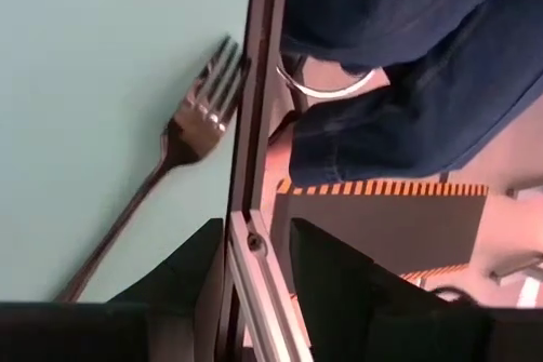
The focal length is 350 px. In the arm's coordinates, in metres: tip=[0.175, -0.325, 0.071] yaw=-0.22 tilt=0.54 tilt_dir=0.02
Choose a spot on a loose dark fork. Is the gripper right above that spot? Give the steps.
Loose dark fork: at (187, 136)
Spot straight below the gripper: (165, 180)
Offset right in the picture ≈ 0.010 m
Offset up in the picture ≈ 0.022 m
Picture right, in the arm's axes = (cos(yaw), sin(yaw)) = (cos(-0.22), sin(-0.22)) = (0.976, -0.218)
Picture up, in the arm's axes = (-sin(yaw), cos(yaw)) = (0.218, 0.976)
Move = offset right × picture right + offset up × picture up = 0.010 × (0.976, -0.218) + 0.022 × (0.218, 0.976) = (0.015, 0.019) m
New position = tip + move = (0.175, -0.325) + (0.015, 0.019) = (0.190, -0.306) m
Length of the move = √(0.015² + 0.019²) = 0.024 m
Lined up (within 0.02 m)? 0.024 ≥ 0.02, so no
